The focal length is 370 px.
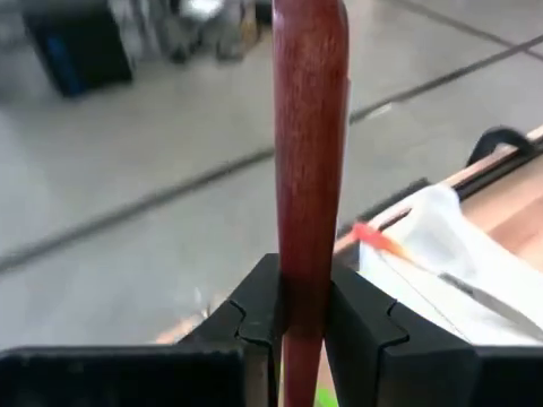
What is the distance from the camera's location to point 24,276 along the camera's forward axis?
1441 mm

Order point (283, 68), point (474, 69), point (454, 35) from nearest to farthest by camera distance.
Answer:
point (283, 68), point (474, 69), point (454, 35)

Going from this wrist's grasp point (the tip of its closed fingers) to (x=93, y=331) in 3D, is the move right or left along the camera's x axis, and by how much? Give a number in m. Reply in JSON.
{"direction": "left", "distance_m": 0.633}

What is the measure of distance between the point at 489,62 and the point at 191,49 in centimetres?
212.8

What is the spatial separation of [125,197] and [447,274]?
64.06 inches

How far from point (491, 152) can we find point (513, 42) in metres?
2.791

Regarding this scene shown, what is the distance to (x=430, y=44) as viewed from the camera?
2734mm

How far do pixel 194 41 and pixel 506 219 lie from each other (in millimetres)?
2825

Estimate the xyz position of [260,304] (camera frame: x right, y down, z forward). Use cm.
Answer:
(-0.2, 2.0, 7.3)

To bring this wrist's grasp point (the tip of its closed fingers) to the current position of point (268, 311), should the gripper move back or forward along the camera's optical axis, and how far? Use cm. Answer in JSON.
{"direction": "back", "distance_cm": 3.9}

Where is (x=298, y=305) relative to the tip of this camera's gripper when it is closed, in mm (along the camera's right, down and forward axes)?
(-3, 4, -22)

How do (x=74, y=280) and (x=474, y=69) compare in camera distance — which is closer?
(x=74, y=280)

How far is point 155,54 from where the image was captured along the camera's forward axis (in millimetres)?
2773

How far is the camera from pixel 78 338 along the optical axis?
1247 millimetres

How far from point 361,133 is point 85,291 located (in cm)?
154.5

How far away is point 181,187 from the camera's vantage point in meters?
1.774

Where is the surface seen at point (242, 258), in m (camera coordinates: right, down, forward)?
(-0.116, 0.219, 1.466)

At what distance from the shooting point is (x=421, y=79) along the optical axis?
2400 millimetres

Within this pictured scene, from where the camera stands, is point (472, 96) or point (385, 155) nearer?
point (385, 155)

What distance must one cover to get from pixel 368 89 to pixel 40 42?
1.983 metres

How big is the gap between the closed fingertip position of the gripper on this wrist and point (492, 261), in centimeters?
37.5

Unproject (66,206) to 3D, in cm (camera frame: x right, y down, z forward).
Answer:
(-97.1, 1.3, 171.3)

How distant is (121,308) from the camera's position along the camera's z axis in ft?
4.351

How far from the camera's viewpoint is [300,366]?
0.096 metres

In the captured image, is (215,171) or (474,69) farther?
(474,69)

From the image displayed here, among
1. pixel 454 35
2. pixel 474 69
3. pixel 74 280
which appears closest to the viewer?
pixel 74 280

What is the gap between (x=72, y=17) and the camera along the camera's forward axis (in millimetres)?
2109
